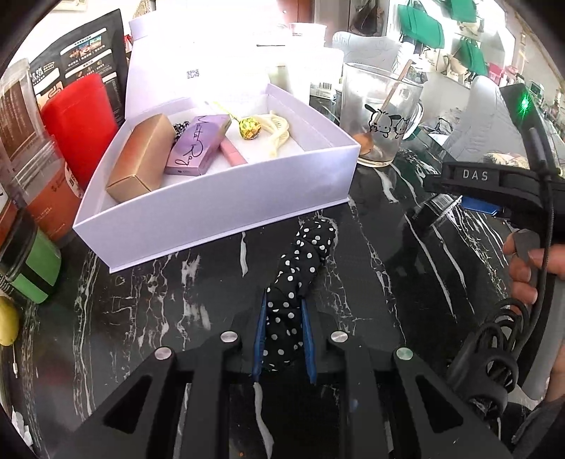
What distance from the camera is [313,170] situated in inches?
5.77

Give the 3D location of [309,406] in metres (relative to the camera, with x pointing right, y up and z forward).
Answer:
(0.016, -0.094, 0.095)

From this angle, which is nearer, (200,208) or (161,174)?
(200,208)

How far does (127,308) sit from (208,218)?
0.093 meters

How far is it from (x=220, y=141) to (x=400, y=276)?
0.734 feet

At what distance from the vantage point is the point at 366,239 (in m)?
0.164

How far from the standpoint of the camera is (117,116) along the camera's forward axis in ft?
0.773

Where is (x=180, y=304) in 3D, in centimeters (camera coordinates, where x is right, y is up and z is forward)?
(-6.8, -4.4, 13.1)

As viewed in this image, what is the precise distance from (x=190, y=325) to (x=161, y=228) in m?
0.068

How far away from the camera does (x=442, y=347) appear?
0.108 m

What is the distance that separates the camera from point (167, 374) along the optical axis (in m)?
0.055

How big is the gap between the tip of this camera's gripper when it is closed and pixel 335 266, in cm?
4.6

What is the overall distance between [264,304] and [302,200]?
0.305 ft

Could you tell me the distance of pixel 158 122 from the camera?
7.04 inches

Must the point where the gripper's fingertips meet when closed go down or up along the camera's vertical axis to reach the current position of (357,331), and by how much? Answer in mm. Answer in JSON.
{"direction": "down", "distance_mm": 23}

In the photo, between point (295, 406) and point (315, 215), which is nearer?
point (295, 406)

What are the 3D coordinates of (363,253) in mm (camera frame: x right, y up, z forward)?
(62, -11, 157)

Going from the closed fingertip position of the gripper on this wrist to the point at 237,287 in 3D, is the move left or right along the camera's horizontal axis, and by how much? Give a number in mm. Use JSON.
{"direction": "left", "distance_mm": 29}

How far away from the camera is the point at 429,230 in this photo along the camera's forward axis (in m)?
0.171

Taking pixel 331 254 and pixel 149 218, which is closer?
pixel 149 218

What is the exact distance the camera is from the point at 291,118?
0.235 meters

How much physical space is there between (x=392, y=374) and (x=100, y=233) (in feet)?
0.597

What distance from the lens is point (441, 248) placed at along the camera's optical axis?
0.158 metres

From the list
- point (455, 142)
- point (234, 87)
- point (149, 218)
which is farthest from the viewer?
point (455, 142)

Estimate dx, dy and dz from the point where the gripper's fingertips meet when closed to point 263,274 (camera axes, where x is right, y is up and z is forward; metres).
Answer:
(-0.012, 0.011, 0.016)

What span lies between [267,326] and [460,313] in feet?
0.496

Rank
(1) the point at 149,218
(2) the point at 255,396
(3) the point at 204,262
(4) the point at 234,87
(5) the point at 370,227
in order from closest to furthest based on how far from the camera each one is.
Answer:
(2) the point at 255,396 → (1) the point at 149,218 → (3) the point at 204,262 → (5) the point at 370,227 → (4) the point at 234,87
